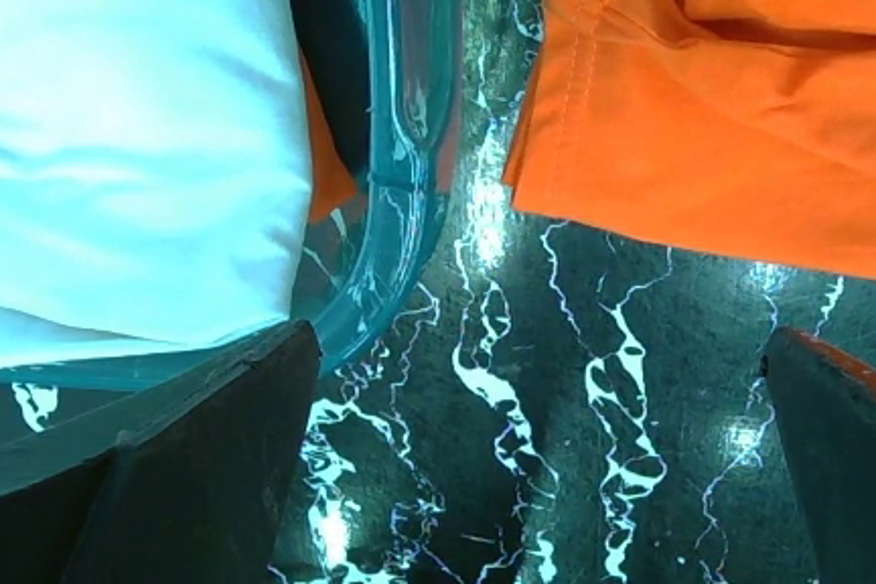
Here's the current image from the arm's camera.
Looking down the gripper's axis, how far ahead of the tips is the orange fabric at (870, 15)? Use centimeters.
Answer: Estimated 11.9cm.
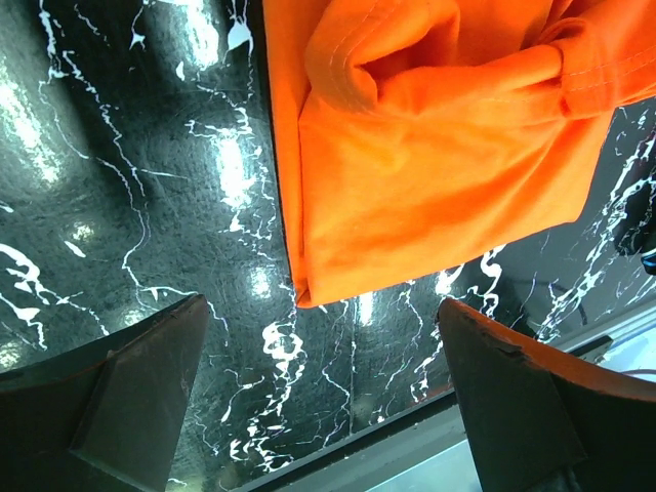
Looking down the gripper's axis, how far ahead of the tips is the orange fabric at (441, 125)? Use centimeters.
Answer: Estimated 7.7cm.
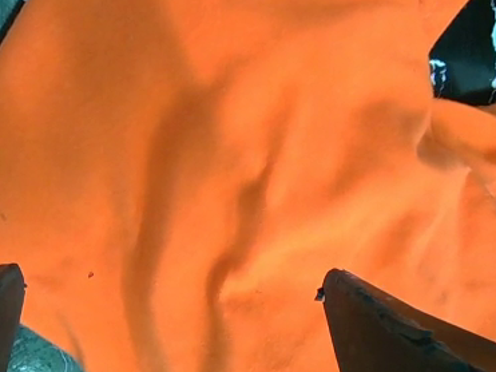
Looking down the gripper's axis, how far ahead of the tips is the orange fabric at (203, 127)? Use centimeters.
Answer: Estimated 3.8cm.
